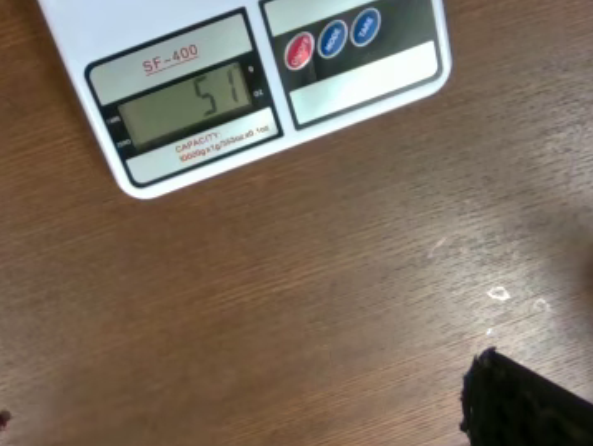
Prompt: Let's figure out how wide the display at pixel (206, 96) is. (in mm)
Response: 18 millimeters

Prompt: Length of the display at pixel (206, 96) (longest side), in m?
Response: 0.052 meters

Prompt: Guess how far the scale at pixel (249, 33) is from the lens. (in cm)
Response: 21.5 centimeters

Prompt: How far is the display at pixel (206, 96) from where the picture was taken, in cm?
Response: 22.1 centimeters

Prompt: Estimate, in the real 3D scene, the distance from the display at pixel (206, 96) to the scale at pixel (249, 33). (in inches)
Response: 1.2 inches

